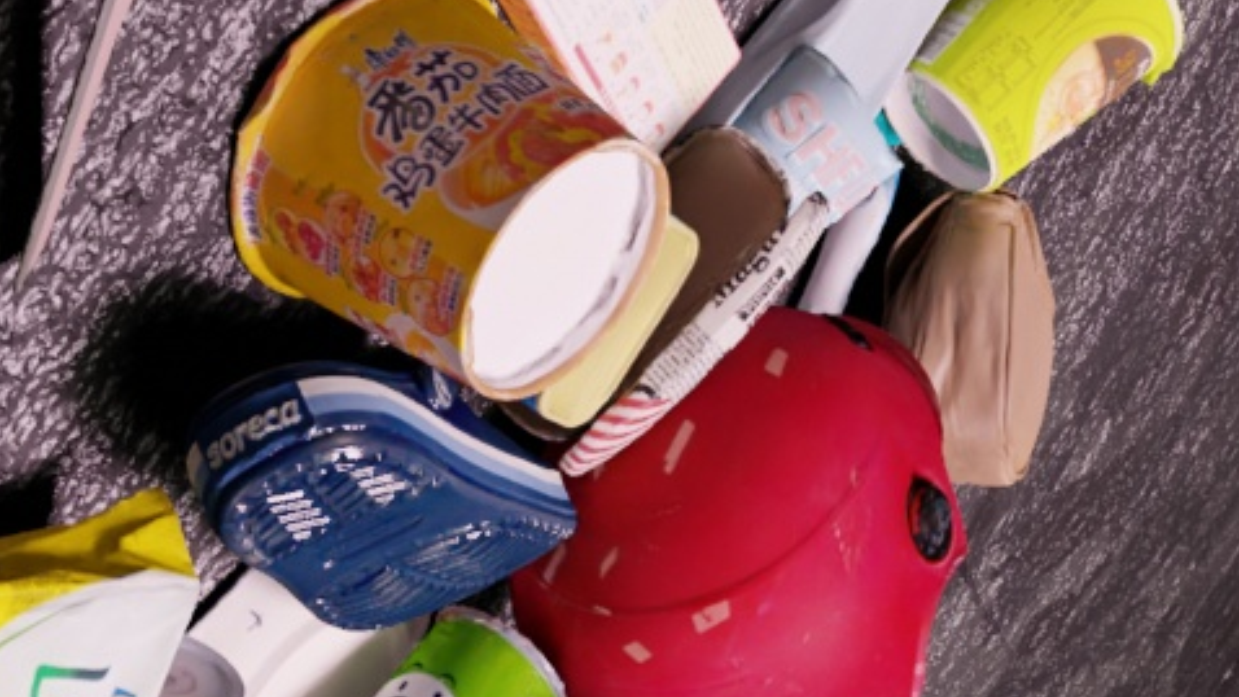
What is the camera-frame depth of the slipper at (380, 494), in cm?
94.1
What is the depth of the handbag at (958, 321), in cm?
130.3
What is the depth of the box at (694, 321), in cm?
101.7
